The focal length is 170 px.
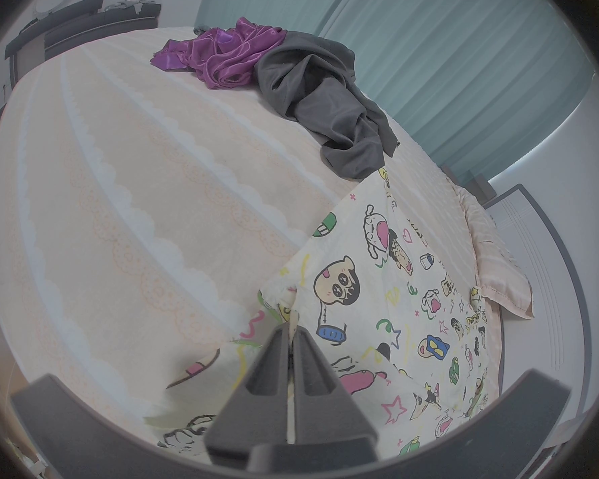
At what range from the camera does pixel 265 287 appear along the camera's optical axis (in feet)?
0.355

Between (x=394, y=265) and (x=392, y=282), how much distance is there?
2.4cm

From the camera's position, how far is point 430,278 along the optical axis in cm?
22.3

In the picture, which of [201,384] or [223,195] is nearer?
[201,384]

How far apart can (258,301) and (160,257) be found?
0.067 m

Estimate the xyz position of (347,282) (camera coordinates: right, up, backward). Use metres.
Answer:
(0.040, -0.035, -0.141)

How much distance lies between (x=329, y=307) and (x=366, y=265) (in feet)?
0.199

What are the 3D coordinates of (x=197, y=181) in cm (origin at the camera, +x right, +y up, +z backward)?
(-7.9, 4.5, -12.0)

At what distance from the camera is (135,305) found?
6.9 cm

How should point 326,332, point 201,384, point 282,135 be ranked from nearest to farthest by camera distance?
point 201,384, point 326,332, point 282,135

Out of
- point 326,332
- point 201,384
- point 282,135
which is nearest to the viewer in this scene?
point 201,384

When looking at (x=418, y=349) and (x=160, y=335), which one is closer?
(x=160, y=335)

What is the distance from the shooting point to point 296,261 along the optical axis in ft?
0.412

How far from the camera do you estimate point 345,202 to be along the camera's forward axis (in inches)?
6.86

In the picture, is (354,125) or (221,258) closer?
(221,258)

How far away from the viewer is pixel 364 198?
7.25 inches

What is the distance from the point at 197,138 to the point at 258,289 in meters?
0.149

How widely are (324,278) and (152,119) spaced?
0.735 feet

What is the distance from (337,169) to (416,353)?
23.3cm

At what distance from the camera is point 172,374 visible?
0.064m

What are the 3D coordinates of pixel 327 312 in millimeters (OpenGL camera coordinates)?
(19, -50, -114)

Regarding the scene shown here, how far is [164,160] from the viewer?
0.111 metres

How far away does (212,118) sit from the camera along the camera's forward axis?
0.157 metres
